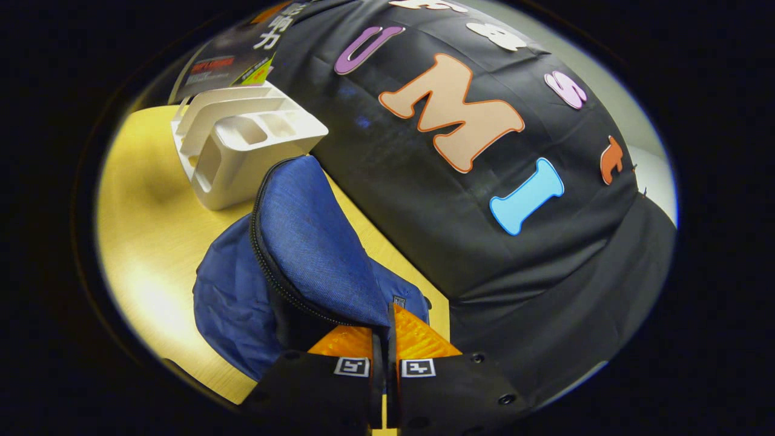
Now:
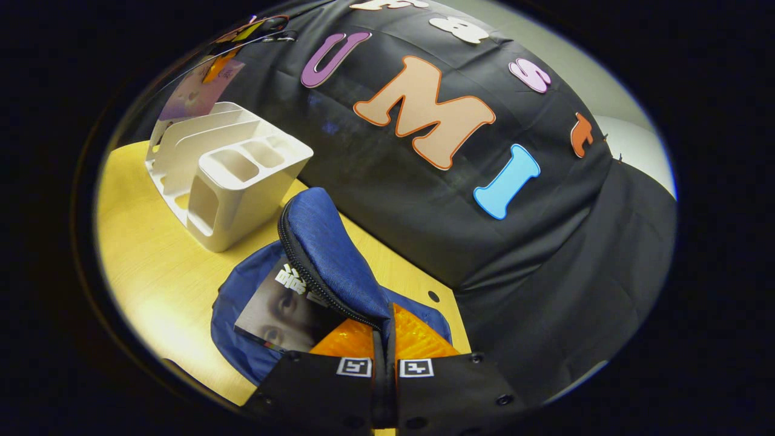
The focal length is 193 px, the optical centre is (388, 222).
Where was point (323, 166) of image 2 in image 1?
[342, 151]
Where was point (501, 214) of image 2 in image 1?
[515, 230]
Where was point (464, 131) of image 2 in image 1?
[489, 135]
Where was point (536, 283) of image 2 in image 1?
[536, 308]
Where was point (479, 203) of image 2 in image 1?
[494, 214]
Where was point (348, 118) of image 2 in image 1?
[372, 107]
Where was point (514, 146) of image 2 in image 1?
[541, 160]
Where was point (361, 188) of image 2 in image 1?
[376, 179]
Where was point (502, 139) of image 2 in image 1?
[529, 150]
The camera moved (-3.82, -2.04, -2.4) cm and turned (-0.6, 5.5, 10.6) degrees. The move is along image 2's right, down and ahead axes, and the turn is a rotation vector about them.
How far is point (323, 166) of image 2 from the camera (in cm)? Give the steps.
Same point in image 1: (342, 151)
Lens distortion: too large to triangulate
Depth ~ 60.2 cm
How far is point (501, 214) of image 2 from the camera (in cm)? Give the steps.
Same point in image 1: (515, 230)
Lens distortion: too large to triangulate
Depth ~ 60.3 cm
